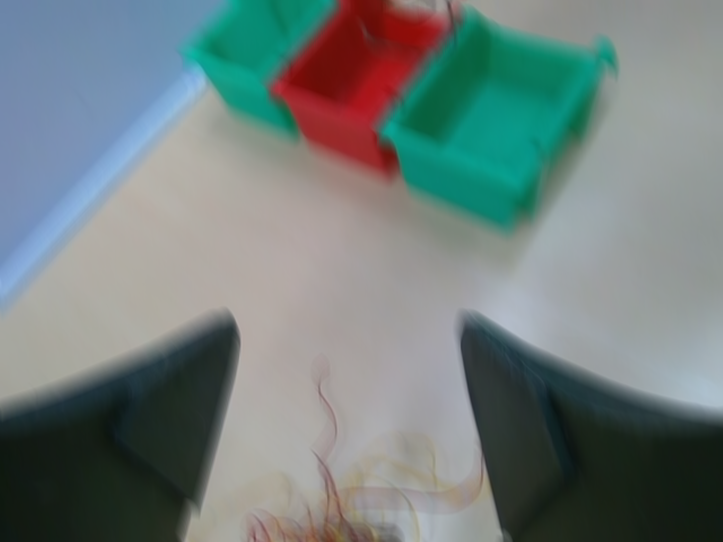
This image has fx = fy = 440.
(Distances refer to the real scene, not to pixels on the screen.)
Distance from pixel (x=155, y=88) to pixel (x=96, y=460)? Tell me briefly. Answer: Roughly 55.8 centimeters.
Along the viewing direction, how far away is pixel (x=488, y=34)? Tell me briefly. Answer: Around 39.2 centimeters.
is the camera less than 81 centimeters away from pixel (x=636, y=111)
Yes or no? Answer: Yes
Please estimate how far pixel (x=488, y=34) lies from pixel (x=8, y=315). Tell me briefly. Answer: I get 55.0 centimeters.
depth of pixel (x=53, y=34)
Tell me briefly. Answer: I'd say 42.2 centimeters.
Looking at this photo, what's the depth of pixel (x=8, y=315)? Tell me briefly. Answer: Looks like 45.6 centimeters.
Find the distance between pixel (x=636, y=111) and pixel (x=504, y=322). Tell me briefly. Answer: ~22.5 centimeters
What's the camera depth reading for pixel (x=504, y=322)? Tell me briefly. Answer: Around 33.2 centimeters.
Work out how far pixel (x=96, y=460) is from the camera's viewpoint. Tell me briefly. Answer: Estimated at 7.4 centimeters.
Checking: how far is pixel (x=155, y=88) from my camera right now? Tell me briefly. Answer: Estimated at 52.4 centimeters.
